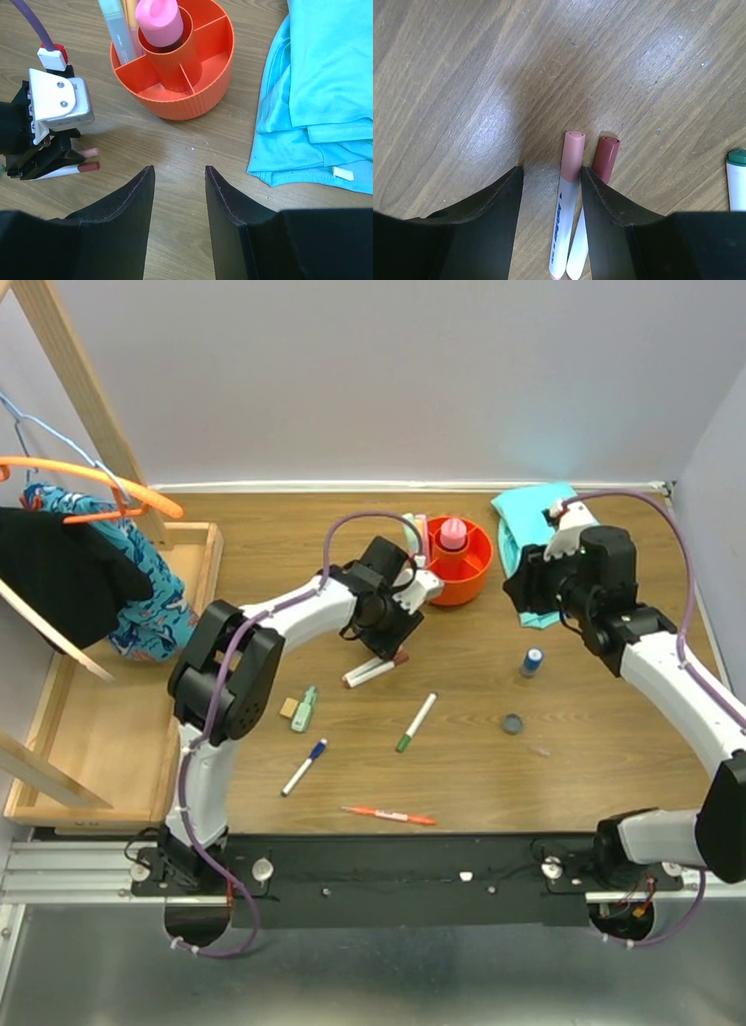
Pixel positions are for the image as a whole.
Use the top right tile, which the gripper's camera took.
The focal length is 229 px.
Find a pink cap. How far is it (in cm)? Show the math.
Location: (572, 156)
Edges: (569, 181), (576, 131)
Size in pixels = sqrt((576 - 569)^2 + (181 - 131)^2) = 50 px
True size: about 3.3 cm
Depth = focal length * true size / size in pixels = 229 * 3.3 / 50 = 15.1 cm
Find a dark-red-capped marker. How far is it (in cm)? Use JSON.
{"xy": [606, 157], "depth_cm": 14.2}
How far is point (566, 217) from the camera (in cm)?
15.9
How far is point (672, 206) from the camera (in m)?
0.167
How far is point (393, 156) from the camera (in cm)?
14.6
